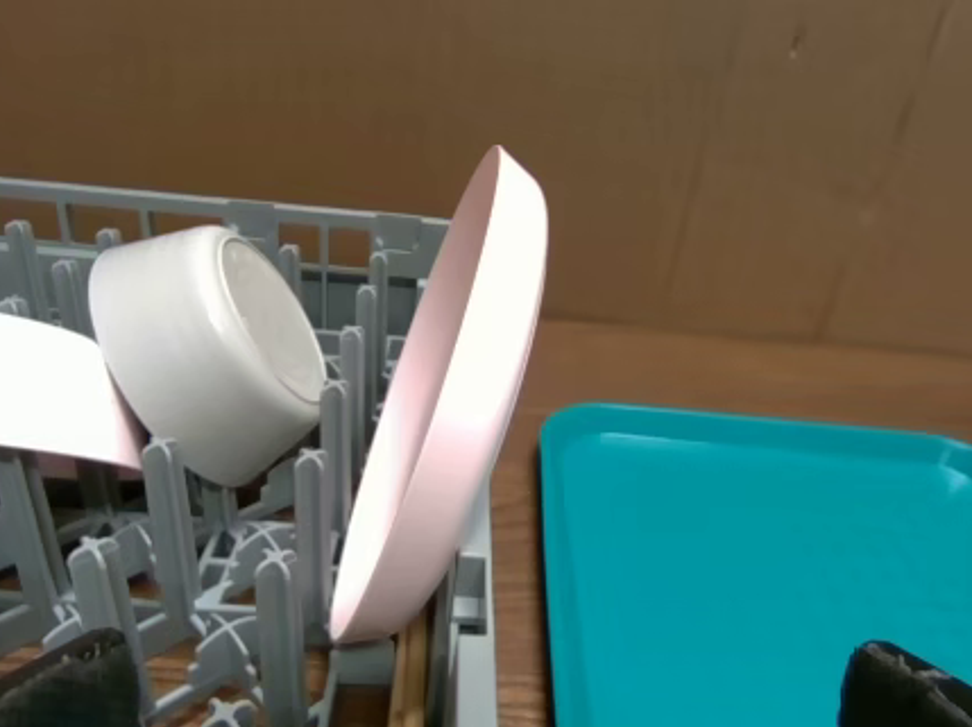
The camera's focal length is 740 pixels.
Only counting the approach direction, the teal tray @ [760, 542] is forward of the fingertip plane by 24.6 cm.
Aligning the TCP with the teal tray @ [760, 542] requires a shift to the right.
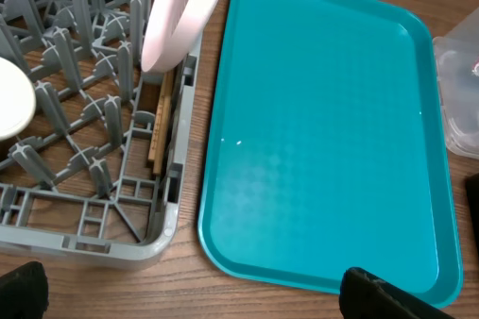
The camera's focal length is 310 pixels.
Only counting the approach direction, the teal tray @ [328, 199] is forward of the fingertip plane by 22.8 cm.
Aligning the TCP with the teal tray @ [328, 199] requires a shift to the right.
